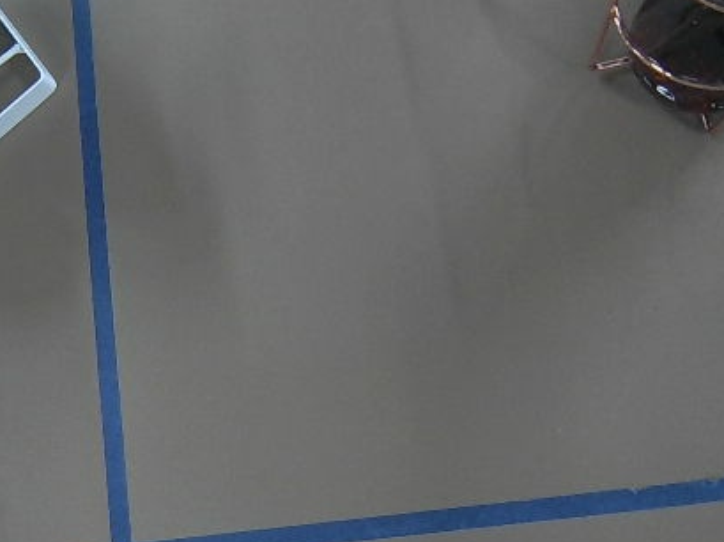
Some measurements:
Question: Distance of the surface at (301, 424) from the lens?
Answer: Depth: 14.9 inches.

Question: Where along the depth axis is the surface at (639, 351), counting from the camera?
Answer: 14.4 inches from the camera.

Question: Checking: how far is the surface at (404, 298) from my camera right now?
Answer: It's 15.1 inches away.

